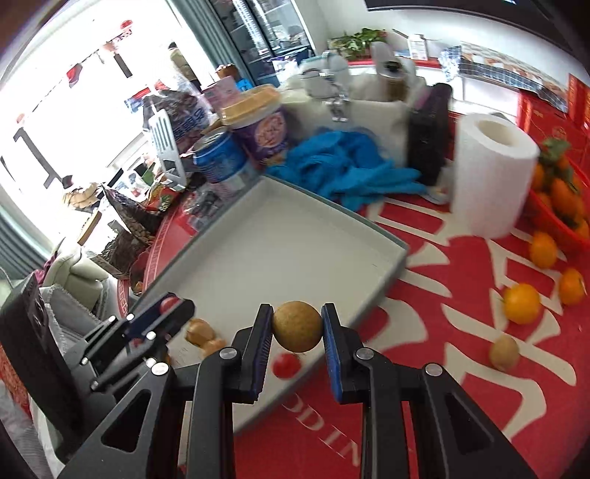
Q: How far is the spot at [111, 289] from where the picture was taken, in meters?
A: 1.098 meters.
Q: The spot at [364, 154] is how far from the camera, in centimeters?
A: 23.3 centimeters.
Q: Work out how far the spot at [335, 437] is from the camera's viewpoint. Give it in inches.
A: 5.1 inches.
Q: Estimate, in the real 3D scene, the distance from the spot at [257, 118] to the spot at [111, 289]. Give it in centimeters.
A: 150.7 centimeters.
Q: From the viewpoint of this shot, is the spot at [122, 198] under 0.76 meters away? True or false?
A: True.
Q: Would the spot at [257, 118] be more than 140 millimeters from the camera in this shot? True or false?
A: True.
